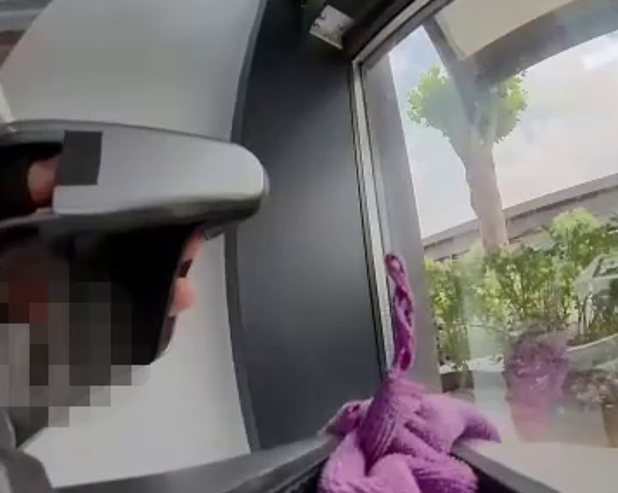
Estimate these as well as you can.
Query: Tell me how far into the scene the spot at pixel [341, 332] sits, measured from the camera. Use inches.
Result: Approx. 8.0 in
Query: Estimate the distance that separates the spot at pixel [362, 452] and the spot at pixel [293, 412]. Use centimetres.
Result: Approx. 11.6 cm
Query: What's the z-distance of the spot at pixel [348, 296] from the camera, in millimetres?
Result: Approx. 216 mm
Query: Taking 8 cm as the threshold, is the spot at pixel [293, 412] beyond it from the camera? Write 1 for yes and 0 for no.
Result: 1
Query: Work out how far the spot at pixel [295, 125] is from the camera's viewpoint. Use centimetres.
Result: Approx. 25.0 cm
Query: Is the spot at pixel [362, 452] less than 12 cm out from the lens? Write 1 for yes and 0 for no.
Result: 1
